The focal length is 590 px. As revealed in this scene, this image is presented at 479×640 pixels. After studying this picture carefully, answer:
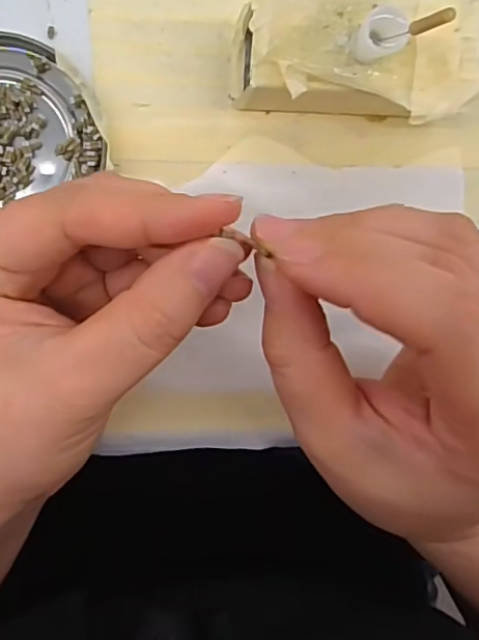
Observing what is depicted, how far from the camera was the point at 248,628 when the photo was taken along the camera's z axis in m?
0.23

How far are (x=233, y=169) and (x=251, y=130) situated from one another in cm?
1.7

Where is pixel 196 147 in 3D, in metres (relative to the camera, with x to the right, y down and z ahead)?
(-0.017, -0.067, 0.221)

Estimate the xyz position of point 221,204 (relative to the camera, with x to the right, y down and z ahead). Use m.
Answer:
(-0.005, -0.030, 0.147)

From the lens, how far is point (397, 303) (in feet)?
0.43

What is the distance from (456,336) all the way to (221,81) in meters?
0.14

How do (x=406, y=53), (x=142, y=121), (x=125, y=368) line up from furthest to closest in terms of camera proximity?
(x=142, y=121) → (x=406, y=53) → (x=125, y=368)

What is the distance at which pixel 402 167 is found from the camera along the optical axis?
231mm

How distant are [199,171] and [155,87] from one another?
0.04 metres

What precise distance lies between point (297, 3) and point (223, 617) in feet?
0.71

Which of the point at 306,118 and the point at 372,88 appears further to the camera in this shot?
the point at 306,118

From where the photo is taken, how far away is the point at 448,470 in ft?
0.52

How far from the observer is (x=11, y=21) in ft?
0.67

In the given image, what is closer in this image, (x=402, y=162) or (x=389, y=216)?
(x=389, y=216)

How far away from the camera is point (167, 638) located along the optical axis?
8.37 inches

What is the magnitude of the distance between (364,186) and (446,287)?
0.355ft

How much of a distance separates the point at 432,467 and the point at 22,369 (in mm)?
109

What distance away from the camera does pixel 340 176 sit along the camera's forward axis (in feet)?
0.75

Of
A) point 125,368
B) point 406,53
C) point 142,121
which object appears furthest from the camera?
point 142,121

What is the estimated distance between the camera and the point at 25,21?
0.20m

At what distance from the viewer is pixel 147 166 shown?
218mm

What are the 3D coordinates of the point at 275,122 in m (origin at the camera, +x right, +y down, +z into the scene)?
(0.013, -0.076, 0.222)

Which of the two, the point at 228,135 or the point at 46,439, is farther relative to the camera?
the point at 228,135
